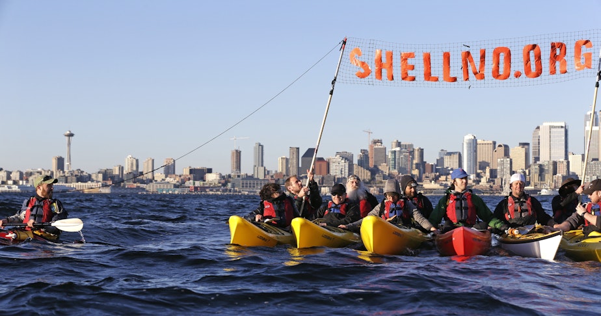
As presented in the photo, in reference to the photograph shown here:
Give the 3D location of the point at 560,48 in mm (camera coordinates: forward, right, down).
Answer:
(18828, 7542, -3173)

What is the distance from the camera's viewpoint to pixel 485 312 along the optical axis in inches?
319

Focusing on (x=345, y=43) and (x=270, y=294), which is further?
(x=345, y=43)

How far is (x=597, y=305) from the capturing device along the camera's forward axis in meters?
8.53

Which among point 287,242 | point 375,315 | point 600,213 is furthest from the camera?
point 287,242

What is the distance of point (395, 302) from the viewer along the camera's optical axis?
8.66m

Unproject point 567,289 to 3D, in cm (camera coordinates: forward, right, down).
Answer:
(965, 396, 194)

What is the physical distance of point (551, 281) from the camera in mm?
10250

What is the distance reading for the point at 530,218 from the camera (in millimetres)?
13844

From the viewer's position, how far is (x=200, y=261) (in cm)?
1266

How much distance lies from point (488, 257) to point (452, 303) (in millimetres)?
4674

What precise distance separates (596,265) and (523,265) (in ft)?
4.21

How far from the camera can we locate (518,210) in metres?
13.9

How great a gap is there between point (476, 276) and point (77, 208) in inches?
1430

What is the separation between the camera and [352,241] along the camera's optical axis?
47.4 ft

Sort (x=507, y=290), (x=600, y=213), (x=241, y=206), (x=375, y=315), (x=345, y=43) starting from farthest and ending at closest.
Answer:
(x=241, y=206) > (x=345, y=43) > (x=600, y=213) > (x=507, y=290) > (x=375, y=315)

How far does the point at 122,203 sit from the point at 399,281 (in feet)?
172

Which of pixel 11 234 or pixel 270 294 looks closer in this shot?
pixel 270 294

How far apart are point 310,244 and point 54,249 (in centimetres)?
538

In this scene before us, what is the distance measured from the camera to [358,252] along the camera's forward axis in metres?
13.5

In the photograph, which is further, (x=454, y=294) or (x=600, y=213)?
(x=600, y=213)

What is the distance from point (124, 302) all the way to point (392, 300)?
353 centimetres

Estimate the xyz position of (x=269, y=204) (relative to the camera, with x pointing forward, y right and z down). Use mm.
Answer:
(14938, -710, 1068)
